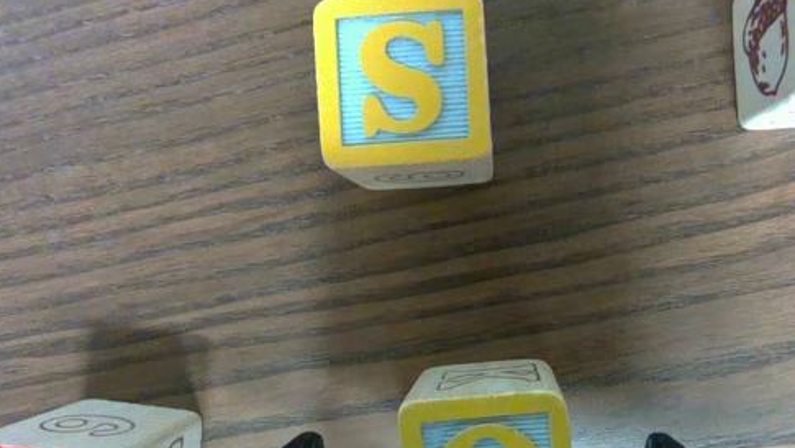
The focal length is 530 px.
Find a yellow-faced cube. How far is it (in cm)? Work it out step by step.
Position in the image: (399, 40)
Edge pixels: (319, 94), (486, 85)
Size in the image = √((486 - 319)² + (94 - 85)²) = 167 px
Actual size ≈ 2.9 cm
Depth = focal length × actual size / size in the image = 530 × 2.9 / 167 = 9.2 cm
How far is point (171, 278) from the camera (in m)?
0.125
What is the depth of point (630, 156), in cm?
12.0
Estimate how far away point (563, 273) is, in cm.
12.1
